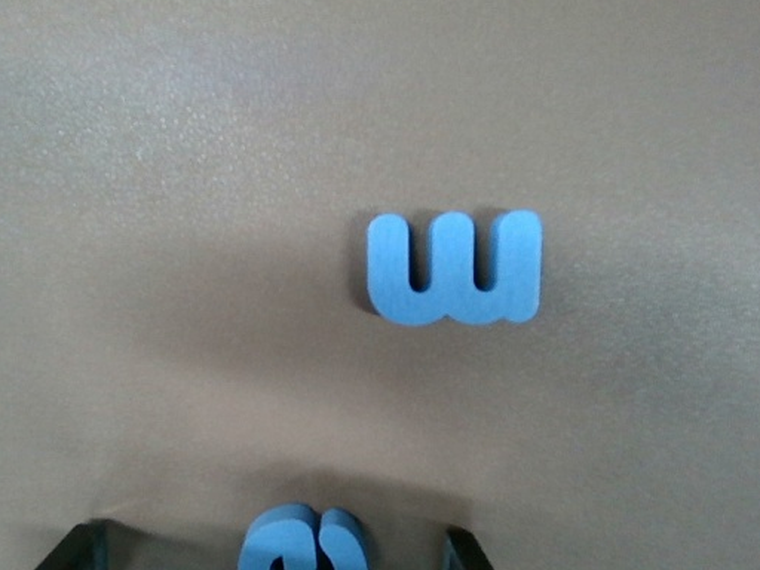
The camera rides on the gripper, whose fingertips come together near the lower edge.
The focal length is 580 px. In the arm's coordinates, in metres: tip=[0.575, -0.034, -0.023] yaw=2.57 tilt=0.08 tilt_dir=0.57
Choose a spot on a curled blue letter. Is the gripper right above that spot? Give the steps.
Curled blue letter: pixel (302, 563)
Spot straight below the gripper: (275, 556)
Error right in the picture ≈ 0.009 m
Error up in the picture ≈ 0.012 m
Picture right, in the arm's axes = (cos(yaw), sin(yaw)) = (cos(2.57), sin(2.57)) = (-0.841, 0.541)
Picture up, in the arm's axes = (-sin(yaw), cos(yaw)) = (-0.541, -0.841)
Move = error right × picture right + error up × picture up = 0.009 × (-0.841, 0.541) + 0.012 × (-0.541, -0.841) = (-0.014, -0.005) m
Goal = tip + move = (0.575, -0.034) + (-0.014, -0.005) = (0.561, -0.039) m
Length of the move = √((-0.014)² + (-0.005)²) = 0.015 m
Lined up (within 0.02 m)? 0.015 < 0.02, so yes
